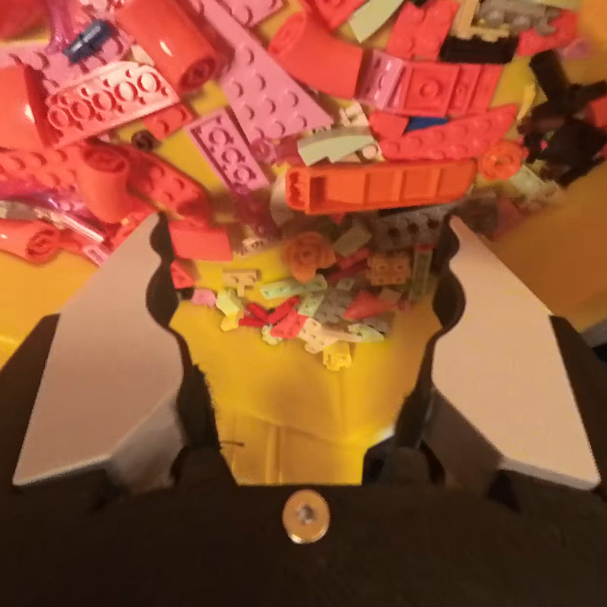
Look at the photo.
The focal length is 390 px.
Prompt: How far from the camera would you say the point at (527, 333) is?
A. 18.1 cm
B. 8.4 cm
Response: B

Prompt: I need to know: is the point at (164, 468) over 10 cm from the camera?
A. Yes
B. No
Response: B

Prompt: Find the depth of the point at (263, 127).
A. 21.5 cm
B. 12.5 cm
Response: B

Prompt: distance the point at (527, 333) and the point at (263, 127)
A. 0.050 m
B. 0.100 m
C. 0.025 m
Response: B

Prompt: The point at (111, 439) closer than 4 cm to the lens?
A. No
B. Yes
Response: A

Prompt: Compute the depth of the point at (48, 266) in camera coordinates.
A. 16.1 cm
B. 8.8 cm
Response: A

